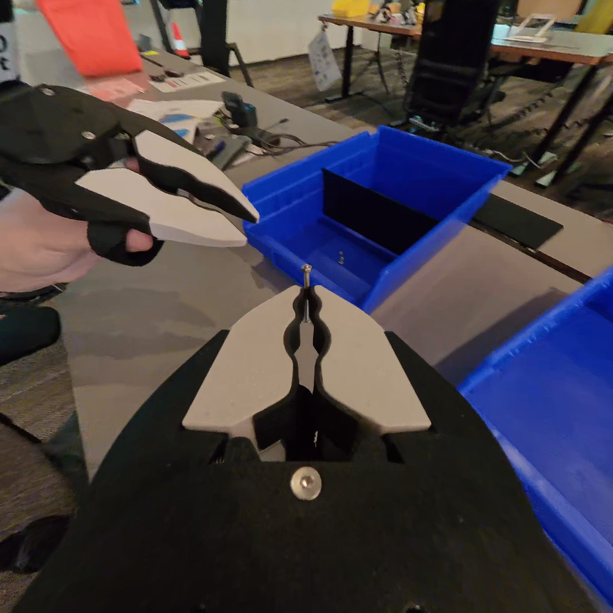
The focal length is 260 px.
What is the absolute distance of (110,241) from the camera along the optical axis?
15.4cm

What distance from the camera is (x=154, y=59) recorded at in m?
1.480

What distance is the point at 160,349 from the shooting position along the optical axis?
0.972ft

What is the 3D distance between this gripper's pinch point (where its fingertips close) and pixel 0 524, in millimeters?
282

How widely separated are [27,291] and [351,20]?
11.080 feet

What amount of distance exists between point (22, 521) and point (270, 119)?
98.2cm

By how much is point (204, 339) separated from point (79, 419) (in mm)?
134

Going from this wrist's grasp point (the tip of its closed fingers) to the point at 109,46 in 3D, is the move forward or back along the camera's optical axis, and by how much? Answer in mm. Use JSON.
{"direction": "forward", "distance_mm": 1028}

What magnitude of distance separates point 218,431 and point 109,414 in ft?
0.877

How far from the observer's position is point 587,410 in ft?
0.807

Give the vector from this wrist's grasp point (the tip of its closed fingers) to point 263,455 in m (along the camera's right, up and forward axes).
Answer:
(-0.038, -0.141, 0.086)

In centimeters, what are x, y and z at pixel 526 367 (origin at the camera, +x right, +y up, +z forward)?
(23.3, -6.5, 27.3)

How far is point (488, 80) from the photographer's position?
1.796 metres

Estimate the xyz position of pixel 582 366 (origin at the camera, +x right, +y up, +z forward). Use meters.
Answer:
(0.293, -0.063, 0.273)

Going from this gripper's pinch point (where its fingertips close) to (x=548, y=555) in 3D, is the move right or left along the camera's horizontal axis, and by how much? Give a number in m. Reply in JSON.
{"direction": "right", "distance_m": 0.042}

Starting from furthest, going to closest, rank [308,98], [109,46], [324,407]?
[308,98], [109,46], [324,407]

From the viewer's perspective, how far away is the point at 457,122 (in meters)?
1.647

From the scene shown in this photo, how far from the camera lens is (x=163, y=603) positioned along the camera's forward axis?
3.7 cm

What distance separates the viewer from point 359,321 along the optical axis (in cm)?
10.1

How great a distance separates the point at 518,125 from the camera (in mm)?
2487

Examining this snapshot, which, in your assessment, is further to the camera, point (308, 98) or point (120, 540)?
point (308, 98)

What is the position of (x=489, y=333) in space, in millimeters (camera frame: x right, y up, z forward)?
(215, -32, 301)

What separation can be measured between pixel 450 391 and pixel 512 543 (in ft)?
0.110

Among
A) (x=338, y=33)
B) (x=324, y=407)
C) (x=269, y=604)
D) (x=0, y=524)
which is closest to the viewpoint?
(x=269, y=604)

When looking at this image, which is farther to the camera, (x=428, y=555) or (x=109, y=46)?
(x=109, y=46)

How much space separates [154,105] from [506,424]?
1.090m
